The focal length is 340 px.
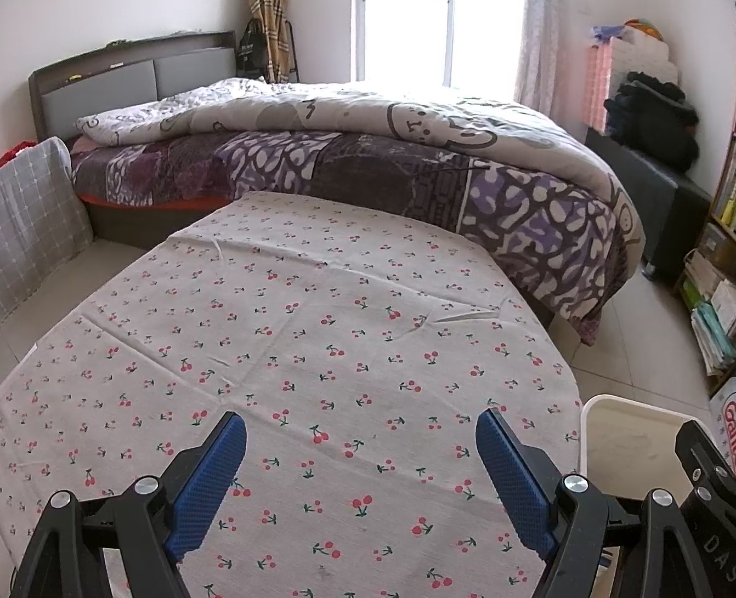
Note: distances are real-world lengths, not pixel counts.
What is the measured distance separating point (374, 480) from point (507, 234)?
413 mm

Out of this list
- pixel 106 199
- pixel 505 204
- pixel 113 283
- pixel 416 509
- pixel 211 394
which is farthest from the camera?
pixel 106 199

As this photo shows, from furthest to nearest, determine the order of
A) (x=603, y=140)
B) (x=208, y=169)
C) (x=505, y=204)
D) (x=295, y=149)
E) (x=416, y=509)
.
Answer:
1. (x=603, y=140)
2. (x=208, y=169)
3. (x=295, y=149)
4. (x=505, y=204)
5. (x=416, y=509)

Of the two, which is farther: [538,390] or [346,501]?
[538,390]

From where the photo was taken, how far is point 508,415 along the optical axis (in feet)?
0.830

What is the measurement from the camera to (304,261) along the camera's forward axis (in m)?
0.402

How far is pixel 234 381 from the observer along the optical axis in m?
0.276

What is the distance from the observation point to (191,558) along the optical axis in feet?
0.506

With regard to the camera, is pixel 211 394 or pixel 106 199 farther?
pixel 106 199

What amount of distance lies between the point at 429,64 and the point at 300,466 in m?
2.650

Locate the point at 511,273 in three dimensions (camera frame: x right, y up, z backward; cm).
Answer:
(23.3, 4.5, -51.4)

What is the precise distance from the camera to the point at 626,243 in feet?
1.601

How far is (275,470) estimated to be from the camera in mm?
216

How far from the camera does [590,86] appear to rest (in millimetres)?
1513

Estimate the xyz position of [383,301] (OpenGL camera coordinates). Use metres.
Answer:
(0.016, -0.003, -0.354)

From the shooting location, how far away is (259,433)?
0.239 metres

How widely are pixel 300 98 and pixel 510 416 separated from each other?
727 mm

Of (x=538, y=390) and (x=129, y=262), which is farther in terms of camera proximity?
(x=129, y=262)

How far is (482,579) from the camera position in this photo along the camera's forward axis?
0.152 m

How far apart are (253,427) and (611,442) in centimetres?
37.0

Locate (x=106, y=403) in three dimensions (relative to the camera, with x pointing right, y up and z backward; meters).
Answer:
(-0.253, -0.094, -0.243)

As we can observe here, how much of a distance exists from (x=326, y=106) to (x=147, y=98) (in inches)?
59.34

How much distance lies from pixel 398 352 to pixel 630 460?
1.067ft
